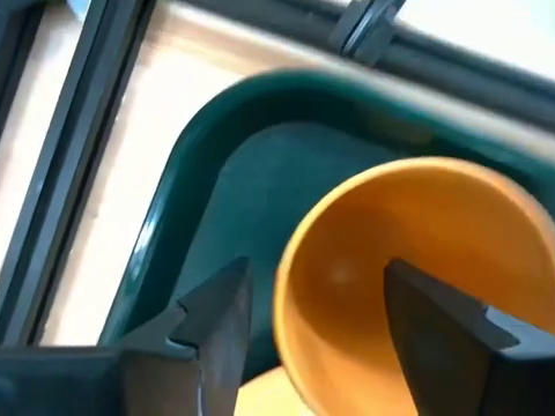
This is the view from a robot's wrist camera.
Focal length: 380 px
Does pixel (x=156, y=321) lie farther from the camera than pixel (x=106, y=230)?
=> Nope
Please tell me the depth of pixel (x=280, y=377) as seen from the camera. Use cm. Roughly is fine. Write numbers in words.
=> Nineteen centimetres
Not the pixel distance, the real one: how far is pixel (x=32, y=281) from pixel (x=205, y=274)? Use cm. Roughly is fine. Write numbers in words.
=> Nine centimetres
Camera-to-pixel (x=88, y=163) range? Use cm. Roughly is fine. Write numbers in words.
=> Nineteen centimetres
Looking at this photo, what's the depth of pixel (x=220, y=124)? Use cm. Roughly is fine. Write numbers in words.
=> Eighteen centimetres
distance from camera to pixel (x=32, y=281)? Use cm. Roughly is fine. Write numbers in words.
=> Nineteen centimetres
Determine whether pixel (x=205, y=274) is located at a distance greater than 8.6 centimetres from the camera.
=> Yep
